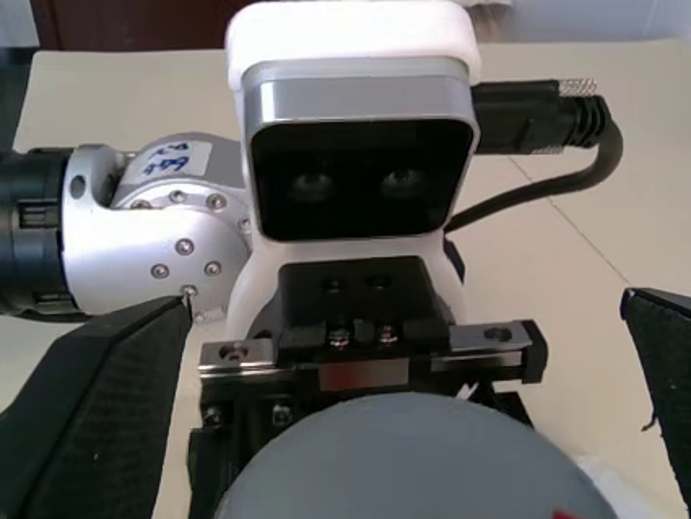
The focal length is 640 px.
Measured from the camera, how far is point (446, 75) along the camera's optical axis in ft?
0.385

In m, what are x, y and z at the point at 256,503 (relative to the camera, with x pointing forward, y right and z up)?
(0.071, -0.010, -0.027)

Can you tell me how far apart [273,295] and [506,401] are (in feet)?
0.192

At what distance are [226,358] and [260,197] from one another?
0.111 ft

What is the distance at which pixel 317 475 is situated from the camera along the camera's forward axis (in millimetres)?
74

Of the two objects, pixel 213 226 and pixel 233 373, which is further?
pixel 213 226

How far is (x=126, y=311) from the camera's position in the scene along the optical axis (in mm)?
92

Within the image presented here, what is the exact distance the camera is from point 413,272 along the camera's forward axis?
0.145 metres

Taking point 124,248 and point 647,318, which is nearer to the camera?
point 647,318

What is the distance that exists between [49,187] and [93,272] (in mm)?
30

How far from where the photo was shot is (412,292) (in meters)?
0.140

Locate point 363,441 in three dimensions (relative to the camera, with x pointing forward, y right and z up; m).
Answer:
(0.080, 0.002, -0.022)

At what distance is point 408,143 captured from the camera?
0.391ft

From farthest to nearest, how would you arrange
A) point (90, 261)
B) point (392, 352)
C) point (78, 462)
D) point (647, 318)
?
point (90, 261) > point (392, 352) > point (647, 318) > point (78, 462)

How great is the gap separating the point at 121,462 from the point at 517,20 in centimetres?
119.1

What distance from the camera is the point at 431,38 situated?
118mm

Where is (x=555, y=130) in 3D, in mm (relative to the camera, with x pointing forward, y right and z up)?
(144, 47, 29)

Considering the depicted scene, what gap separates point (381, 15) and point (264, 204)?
0.043 m

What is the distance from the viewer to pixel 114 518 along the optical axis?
0.072 m

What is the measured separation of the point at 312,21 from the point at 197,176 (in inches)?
3.84

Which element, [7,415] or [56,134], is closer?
[7,415]

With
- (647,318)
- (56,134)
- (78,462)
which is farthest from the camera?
(56,134)

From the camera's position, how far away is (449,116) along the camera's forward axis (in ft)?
0.375
